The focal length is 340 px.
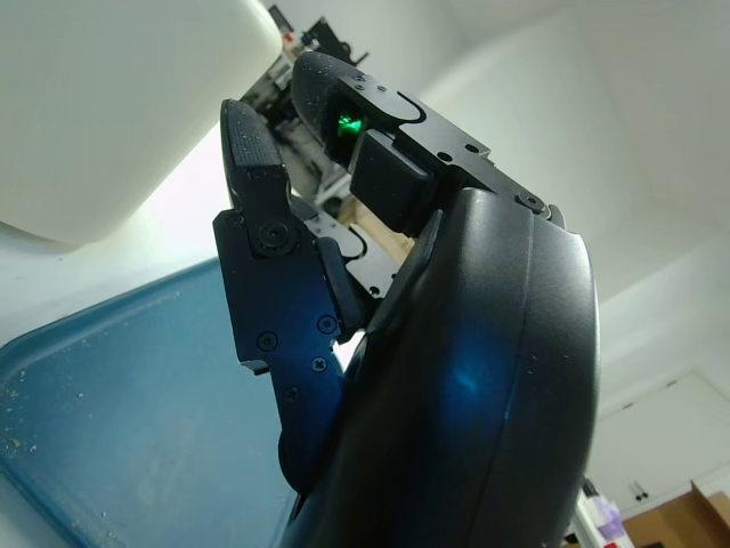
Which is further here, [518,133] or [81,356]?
[518,133]

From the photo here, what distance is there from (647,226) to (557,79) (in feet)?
5.796

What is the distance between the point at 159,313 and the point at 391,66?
4.035 m

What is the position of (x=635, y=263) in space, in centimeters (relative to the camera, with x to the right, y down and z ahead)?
(289.6, -4.9, 347.1)

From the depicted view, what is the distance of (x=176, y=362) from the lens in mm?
205

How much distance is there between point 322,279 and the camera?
0.078 metres

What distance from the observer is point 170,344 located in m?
0.209

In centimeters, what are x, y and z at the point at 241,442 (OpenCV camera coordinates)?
(-6.8, 10.7, 20.9)

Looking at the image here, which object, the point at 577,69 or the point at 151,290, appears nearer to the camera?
the point at 151,290

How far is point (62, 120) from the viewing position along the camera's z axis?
0.468 ft

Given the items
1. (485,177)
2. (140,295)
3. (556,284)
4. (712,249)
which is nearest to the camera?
(556,284)

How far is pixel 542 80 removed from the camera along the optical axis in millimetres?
3334

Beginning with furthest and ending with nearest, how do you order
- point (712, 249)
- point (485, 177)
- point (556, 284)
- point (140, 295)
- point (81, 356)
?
point (712, 249)
point (140, 295)
point (81, 356)
point (485, 177)
point (556, 284)

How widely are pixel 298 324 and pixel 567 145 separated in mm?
4179

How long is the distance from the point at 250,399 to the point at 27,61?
0.686 ft

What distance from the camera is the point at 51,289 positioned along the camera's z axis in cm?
17.3

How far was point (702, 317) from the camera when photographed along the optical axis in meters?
3.332

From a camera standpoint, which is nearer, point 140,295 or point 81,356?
point 81,356

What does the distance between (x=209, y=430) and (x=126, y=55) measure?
189 millimetres

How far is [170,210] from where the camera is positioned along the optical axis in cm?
28.9

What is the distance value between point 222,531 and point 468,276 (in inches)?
7.53

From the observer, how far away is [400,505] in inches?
2.03

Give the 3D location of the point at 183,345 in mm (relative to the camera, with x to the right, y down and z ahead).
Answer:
(-107, 49, 216)
